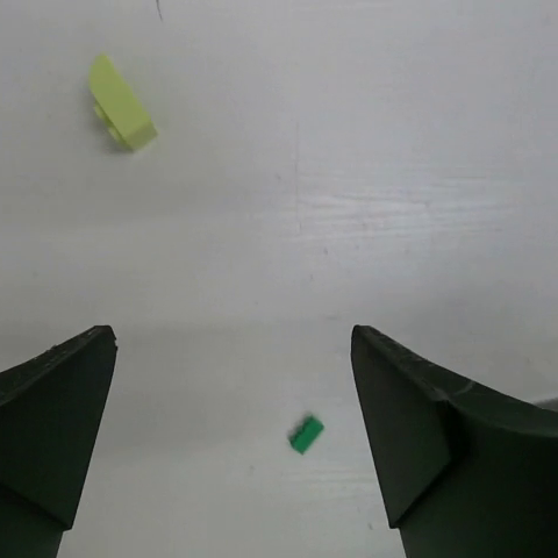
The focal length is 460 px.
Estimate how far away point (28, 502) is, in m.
0.09
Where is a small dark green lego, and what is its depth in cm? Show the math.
Location: (309, 429)
Edge pixels: (293, 448), (317, 420)
Apparent size = sqrt((317 - 293)^2 + (448 - 420)^2) = 37 px
True size: about 2.4 cm
Distance = focal length * true size / apparent size = 460 * 2.4 / 37 = 29.8 cm
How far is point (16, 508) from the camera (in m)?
0.09
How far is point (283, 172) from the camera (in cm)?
29.4
